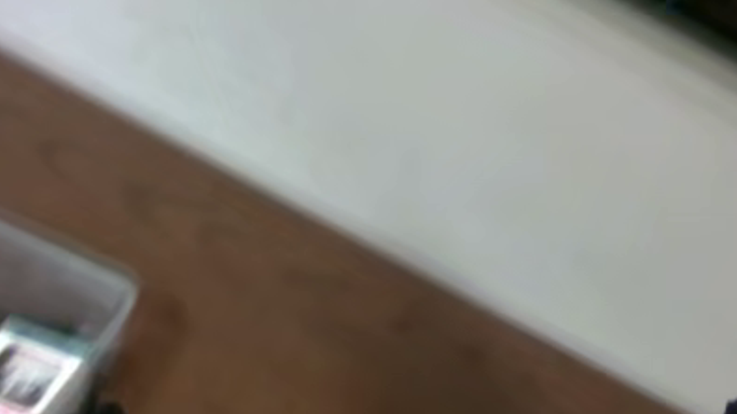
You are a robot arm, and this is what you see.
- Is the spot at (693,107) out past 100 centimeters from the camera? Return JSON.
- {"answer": false}
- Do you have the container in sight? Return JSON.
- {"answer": true}
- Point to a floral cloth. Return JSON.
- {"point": null}
